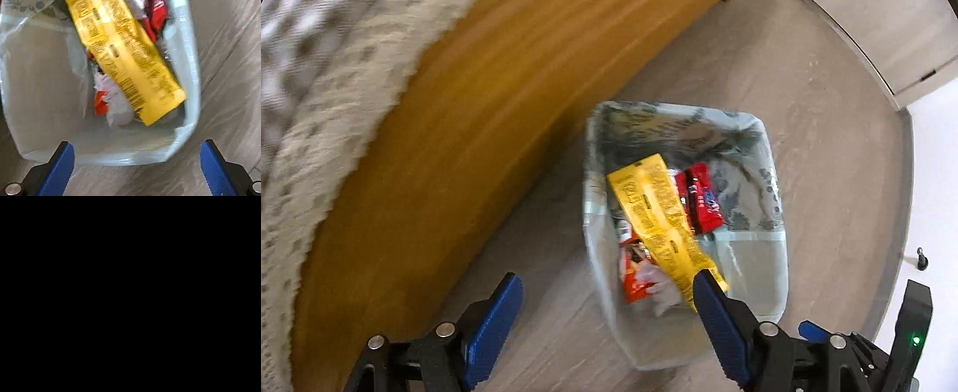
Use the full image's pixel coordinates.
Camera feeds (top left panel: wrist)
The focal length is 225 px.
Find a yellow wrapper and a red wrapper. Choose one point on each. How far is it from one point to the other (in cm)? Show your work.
Yellow wrapper: pixel (121, 49), depth ≈ 33.3 cm
Red wrapper: pixel (156, 1), depth ≈ 32.0 cm
Offset in the image plane ≈ 8.8 cm
Depth offset = 33.3 - 32.0 = 1.3 cm
Total distance = sqrt(offset in the image plane^2 + depth offset^2) = sqrt(8.8^2 + 1.3^2) = 8.9 cm
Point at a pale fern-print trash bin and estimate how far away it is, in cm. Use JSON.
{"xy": [37, 100], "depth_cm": 28.8}
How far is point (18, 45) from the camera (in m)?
0.276
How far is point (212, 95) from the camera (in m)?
0.370
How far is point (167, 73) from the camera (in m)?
0.317
